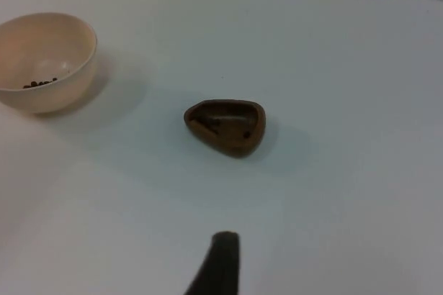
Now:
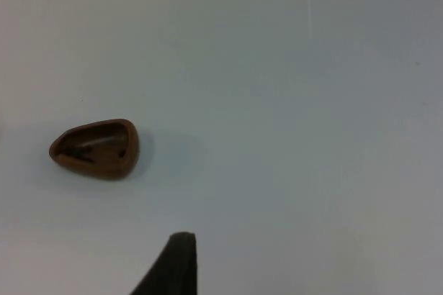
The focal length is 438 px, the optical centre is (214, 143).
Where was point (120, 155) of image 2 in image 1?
[245, 136]
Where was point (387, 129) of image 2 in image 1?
out of view
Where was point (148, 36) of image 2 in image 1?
[297, 31]
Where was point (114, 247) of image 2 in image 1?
[220, 217]
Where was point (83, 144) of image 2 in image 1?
[214, 117]
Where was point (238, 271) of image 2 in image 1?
[331, 278]
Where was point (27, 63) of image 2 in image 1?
[182, 33]
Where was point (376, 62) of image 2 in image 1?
out of view
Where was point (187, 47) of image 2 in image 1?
[334, 50]
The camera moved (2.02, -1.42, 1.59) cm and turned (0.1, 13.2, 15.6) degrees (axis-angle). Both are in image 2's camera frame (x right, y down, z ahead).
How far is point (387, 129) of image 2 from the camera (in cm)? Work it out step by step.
Same point in image 1: out of view, so can't triangulate
Depth ≈ 50.7 cm
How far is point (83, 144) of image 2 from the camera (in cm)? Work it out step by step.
Same point in image 1: (214, 117)
Lens distortion: small
Corrected for the turn = (214, 117) rotated by (-0.1, -13.2, -15.6) degrees = (105, 132)
Shift in x = 105 − 83 = 22 px
Pixels from centre = 105 − 214 = -109 px
Depth = (focal length × move right − pixels from centre × move ahead) ÷ shift = (438 × 2.02 − (-109) × 1.59) ÷ 22 = (884.76 − (-173.31)) ÷ 22 = 1058.07 ÷ 22 = 48.1 cm
